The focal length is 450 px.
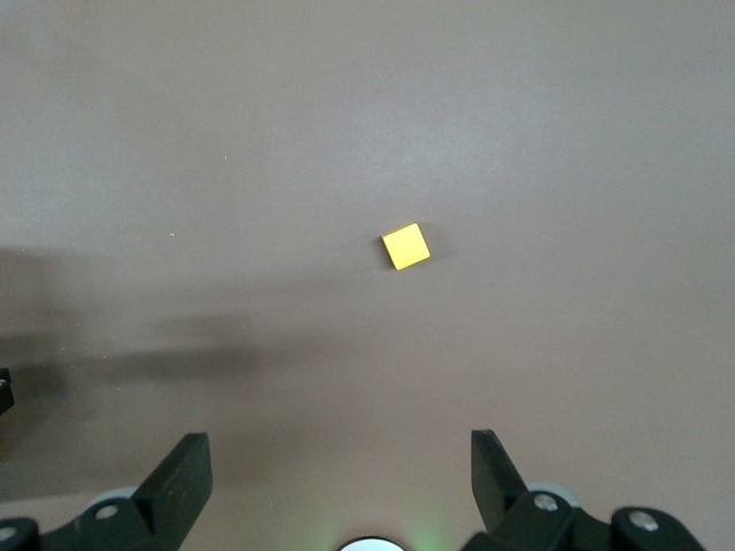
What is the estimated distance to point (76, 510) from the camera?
71.5 cm

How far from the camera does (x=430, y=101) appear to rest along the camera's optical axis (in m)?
0.623

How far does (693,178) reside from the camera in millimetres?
643

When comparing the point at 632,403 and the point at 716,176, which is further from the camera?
the point at 632,403

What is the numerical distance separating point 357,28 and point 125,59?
1.062 feet

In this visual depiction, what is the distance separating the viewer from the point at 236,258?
655mm

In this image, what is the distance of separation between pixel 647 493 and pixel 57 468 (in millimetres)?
955

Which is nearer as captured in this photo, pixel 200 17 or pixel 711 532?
pixel 200 17

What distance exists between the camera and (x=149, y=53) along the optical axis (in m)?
0.609

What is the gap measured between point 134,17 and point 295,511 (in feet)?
2.536

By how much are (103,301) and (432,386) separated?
20.24 inches

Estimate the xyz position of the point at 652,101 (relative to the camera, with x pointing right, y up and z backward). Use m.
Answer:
(0.402, 0.250, -0.626)

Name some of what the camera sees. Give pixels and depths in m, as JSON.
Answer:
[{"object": "block", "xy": [405, 246], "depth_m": 0.616}]

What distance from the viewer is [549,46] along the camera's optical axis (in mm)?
613

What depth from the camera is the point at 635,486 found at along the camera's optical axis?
2.362 feet

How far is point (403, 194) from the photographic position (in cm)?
64.3

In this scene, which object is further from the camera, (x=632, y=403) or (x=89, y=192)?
(x=632, y=403)

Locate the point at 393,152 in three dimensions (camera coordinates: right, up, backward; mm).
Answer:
(33, 179, -633)
